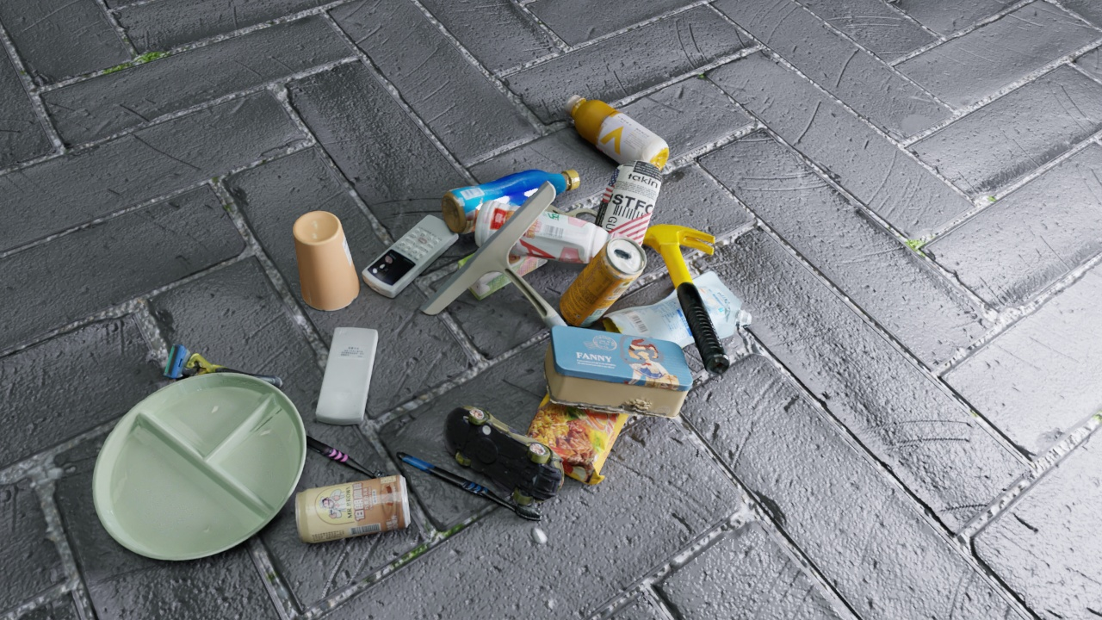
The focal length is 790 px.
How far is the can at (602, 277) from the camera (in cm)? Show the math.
Opposite edges: (637, 243), (567, 323)
Physical span ≈ 13.8 cm
Span in pixels = √((637 − 567)² + (323 − 243)²) = 106 px
Depth = focal length × physical span ÷ span in pixels = 790 × 13.8 ÷ 106 = 102.8 cm
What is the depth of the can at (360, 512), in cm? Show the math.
Opposite edges: (295, 519), (408, 500)
Physical span ≈ 12.4 cm
Span in pixels = √((408 − 295)² + (519 − 500)²) = 115 px
Depth = focal length × physical span ÷ span in pixels = 790 × 12.4 ÷ 115 = 85.2 cm
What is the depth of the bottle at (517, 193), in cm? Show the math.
Opposite edges: (445, 223), (574, 169)
Physical span ≈ 20.6 cm
Span in pixels = √((574 − 445)² + (223 − 169)²) = 140 px
Depth = focal length × physical span ÷ span in pixels = 790 × 20.6 ÷ 140 = 116.2 cm
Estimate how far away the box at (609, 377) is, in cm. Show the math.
Opposite edges: (545, 361), (692, 383)
Physical span ≈ 17.9 cm
Span in pixels = √((692 − 545)² + (383 − 361)²) = 149 px
Depth = focal length × physical span ÷ span in pixels = 790 × 17.9 ÷ 149 = 94.9 cm
